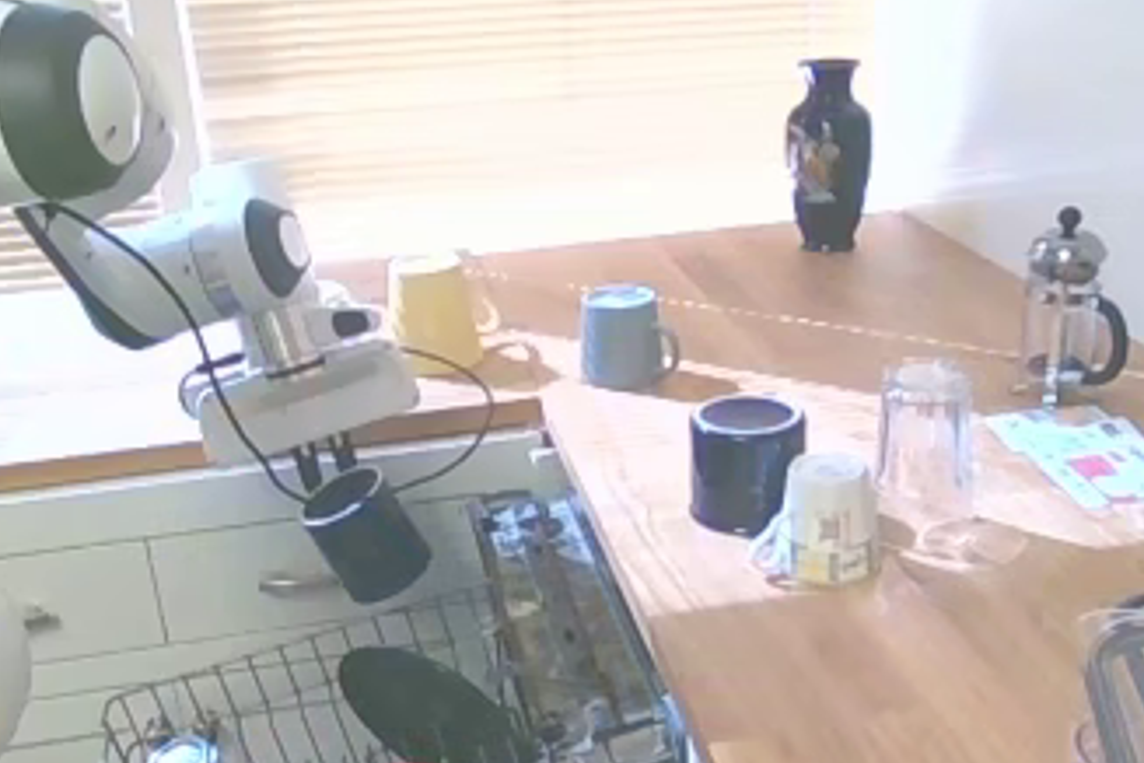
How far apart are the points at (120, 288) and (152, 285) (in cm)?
2.4
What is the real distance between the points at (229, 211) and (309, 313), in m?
0.135
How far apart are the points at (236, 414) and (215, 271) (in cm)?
17.6
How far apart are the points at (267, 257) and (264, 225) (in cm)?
2.6
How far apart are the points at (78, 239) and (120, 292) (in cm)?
10.2
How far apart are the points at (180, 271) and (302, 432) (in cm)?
20.5
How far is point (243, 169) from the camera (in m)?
1.179
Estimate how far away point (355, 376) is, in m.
1.249
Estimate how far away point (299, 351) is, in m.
1.211
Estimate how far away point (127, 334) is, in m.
1.119
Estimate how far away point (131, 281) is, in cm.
109.7
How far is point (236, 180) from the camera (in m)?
1.163
